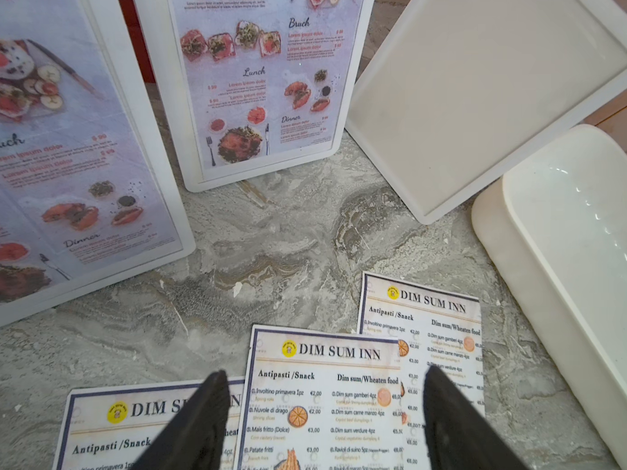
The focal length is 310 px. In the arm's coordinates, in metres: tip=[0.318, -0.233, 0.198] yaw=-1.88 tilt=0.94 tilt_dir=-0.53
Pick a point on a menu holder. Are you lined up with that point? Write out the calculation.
Menu holder: at (256, 4)
Going straight down, the gripper lands at: (264, 368)
Error right in the image ≈ -0.037 m
Error up in the image ≈ 0.202 m
Image right, in the arm's axes = (cos(yaw), sin(yaw)) = (cos(-1.88), sin(-1.88)) = (-0.304, -0.953)
Image up, in the arm's axes = (-sin(yaw), cos(yaw)) = (0.953, -0.304)
Move = error right × image right + error up × image up = -0.037 × (-0.304, -0.953) + 0.202 × (0.953, -0.304) = (0.204, -0.026) m
Goal = tip + move = (0.318, -0.233) + (0.204, -0.026) = (0.522, -0.259) m
Length of the move = √(0.204² + (-0.026)²) = 0.206 m
Lined up (within 0.02 m)? 0.206 ≥ 0.02, so no
